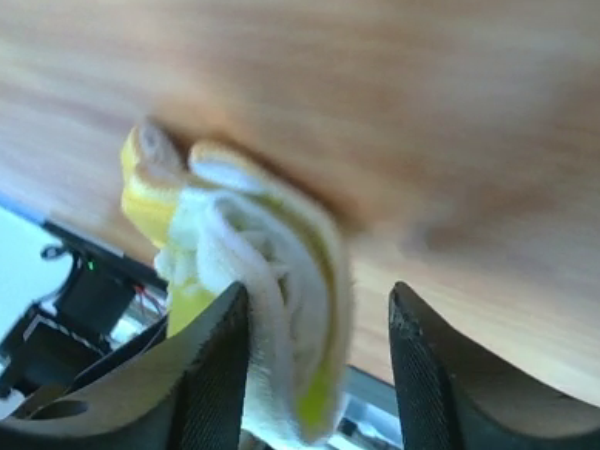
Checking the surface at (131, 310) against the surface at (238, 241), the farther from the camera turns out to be the surface at (131, 310).
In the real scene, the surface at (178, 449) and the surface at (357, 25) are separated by 5.9 cm, point to point.
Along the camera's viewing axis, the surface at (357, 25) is 7.9 cm out.
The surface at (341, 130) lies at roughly 10.9 cm from the camera.
